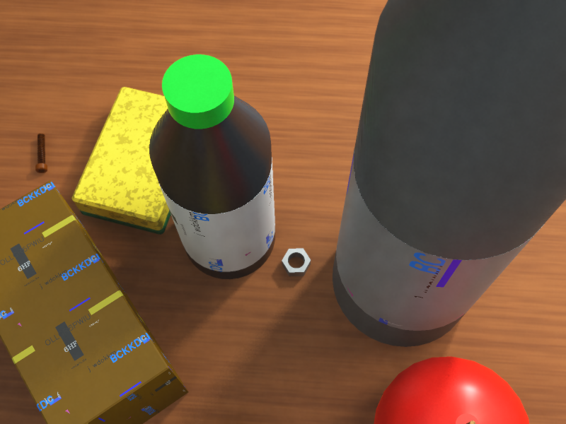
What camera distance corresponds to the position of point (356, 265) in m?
0.342

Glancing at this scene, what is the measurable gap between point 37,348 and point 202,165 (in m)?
0.129

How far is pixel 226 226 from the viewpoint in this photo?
0.355 metres

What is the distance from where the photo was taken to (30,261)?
361mm

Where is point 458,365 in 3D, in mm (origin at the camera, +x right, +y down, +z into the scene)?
(91, 79, 348)

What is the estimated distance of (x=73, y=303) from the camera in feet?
1.151

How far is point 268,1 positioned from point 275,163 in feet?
0.474

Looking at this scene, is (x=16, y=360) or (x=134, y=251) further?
(x=134, y=251)

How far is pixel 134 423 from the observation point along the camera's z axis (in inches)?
15.12

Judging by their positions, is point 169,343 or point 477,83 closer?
point 477,83

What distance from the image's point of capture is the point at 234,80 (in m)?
0.496

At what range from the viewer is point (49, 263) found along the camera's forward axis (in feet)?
1.182

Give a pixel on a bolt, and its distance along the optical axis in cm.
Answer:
(41, 155), 46.5 cm

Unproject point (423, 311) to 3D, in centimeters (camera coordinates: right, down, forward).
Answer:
(7.1, 5.1, 34.3)

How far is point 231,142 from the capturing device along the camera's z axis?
309 mm

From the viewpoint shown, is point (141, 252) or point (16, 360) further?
point (141, 252)

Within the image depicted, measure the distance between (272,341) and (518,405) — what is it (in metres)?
0.148

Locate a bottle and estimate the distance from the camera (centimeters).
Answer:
(214, 169), 31.3 centimeters

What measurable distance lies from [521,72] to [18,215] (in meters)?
0.285
